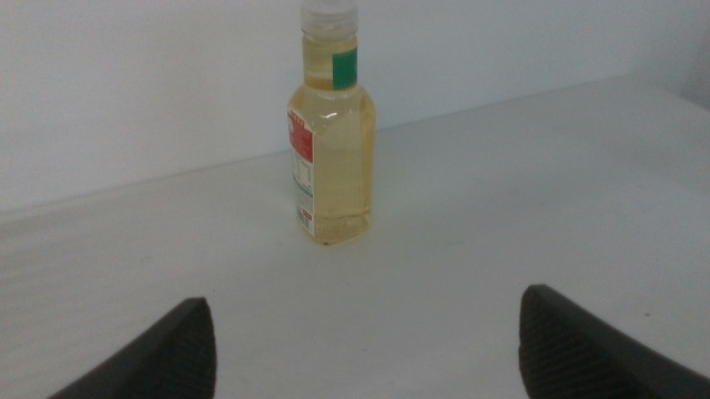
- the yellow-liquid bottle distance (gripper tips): 0.280 m.
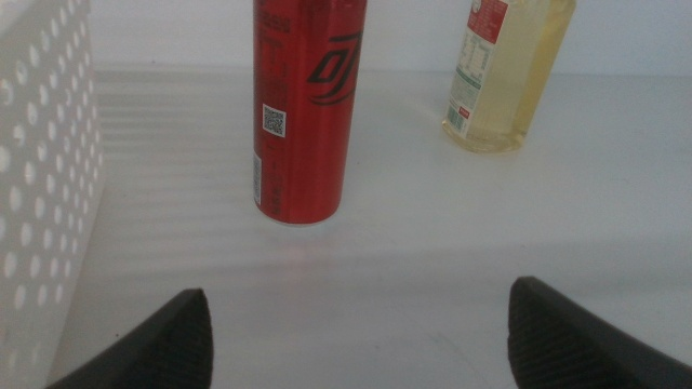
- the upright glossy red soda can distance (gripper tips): 0.152 m.
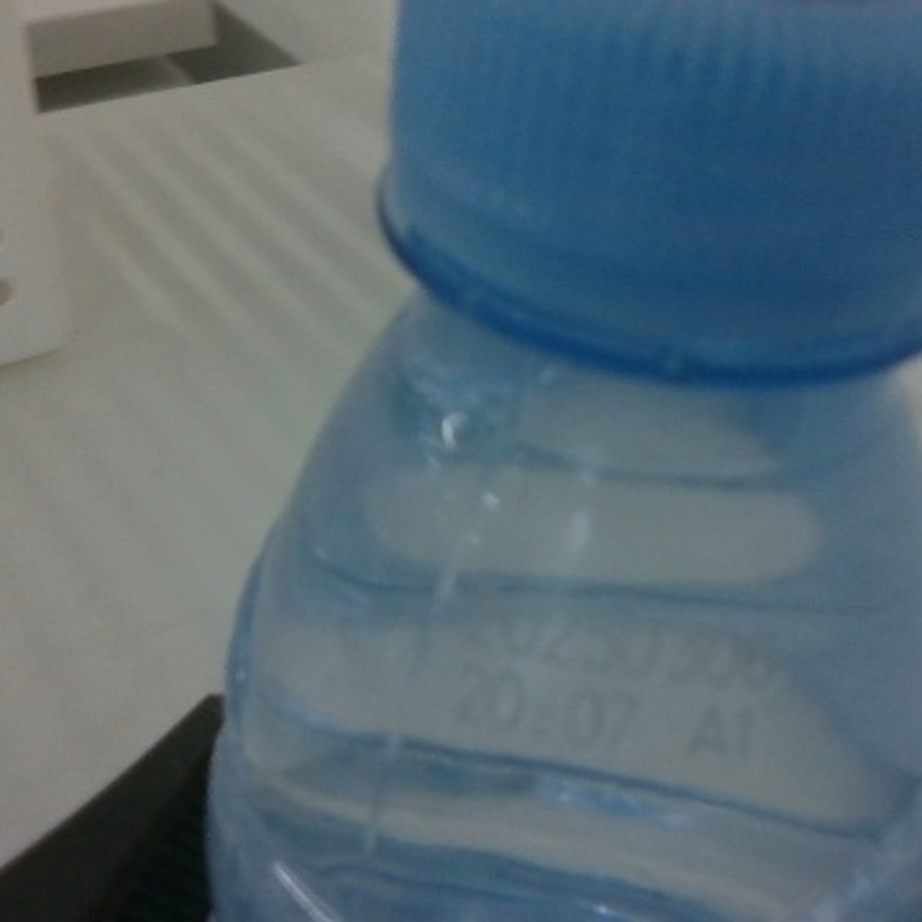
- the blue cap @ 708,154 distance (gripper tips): 0.252 m.
